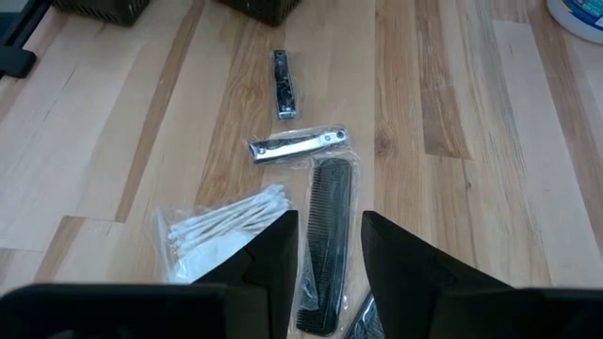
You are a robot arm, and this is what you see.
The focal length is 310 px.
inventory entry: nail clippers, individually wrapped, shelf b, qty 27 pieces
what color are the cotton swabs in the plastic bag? the cotton swabs are white.
Quick one: depth of the silvery clipper at 297,146? 24.4 cm
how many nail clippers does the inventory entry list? 27 pieces
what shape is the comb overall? long and narrow
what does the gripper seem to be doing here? it looks like it's about to pick up or sort small wrapped toiletries on a table.
